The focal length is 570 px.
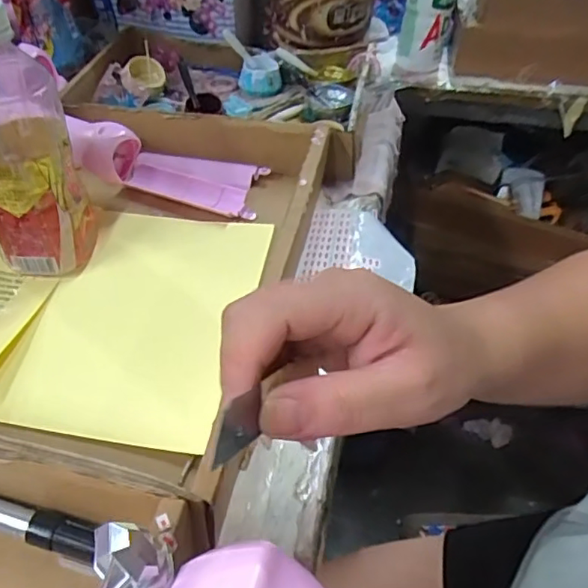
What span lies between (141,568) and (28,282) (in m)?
0.29

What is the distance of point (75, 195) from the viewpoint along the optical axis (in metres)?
0.40

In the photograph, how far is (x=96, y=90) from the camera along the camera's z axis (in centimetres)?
56.5

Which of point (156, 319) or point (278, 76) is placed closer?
point (156, 319)

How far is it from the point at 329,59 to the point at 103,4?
0.27 m

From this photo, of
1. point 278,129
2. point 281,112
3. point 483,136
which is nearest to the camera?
point 278,129

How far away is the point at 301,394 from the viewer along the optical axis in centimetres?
18.8

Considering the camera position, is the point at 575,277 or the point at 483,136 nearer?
the point at 575,277

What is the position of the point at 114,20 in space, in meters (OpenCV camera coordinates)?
(-0.209, -0.319, 0.637)

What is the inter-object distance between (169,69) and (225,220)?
29.4cm

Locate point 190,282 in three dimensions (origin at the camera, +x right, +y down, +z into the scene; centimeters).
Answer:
(-7.6, -0.8, 40.8)

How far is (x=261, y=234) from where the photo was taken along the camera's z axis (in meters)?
0.45

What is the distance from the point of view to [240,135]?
0.50 metres

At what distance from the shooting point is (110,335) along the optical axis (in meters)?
0.37

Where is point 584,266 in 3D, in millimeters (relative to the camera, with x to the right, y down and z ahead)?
(169, -17, 357)

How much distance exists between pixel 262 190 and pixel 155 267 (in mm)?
134

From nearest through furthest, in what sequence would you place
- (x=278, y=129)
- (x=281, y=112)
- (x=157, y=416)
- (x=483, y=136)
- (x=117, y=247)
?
(x=157, y=416)
(x=117, y=247)
(x=278, y=129)
(x=281, y=112)
(x=483, y=136)

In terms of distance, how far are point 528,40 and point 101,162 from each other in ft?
1.59

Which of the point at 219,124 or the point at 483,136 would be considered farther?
the point at 483,136

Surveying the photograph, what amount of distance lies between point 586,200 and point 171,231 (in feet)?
2.51

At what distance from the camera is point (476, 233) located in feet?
2.90

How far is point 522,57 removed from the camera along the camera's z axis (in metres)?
0.65

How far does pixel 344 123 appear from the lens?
574 mm
